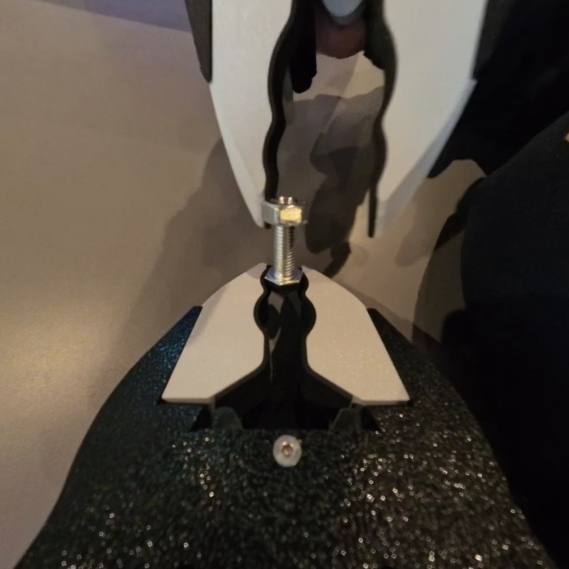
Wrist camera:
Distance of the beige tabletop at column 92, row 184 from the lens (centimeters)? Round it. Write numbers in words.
Sixteen centimetres.
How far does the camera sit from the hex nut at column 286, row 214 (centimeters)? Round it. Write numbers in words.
Nine centimetres.
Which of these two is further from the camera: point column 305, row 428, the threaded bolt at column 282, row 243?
Point column 305, row 428.
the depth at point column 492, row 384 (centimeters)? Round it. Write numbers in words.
Twelve centimetres.
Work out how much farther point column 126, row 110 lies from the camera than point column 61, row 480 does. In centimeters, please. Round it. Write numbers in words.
Six centimetres.
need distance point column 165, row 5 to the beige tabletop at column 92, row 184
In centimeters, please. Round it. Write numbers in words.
Eighteen centimetres.
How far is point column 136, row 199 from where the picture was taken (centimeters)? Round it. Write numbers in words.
Sixteen centimetres.
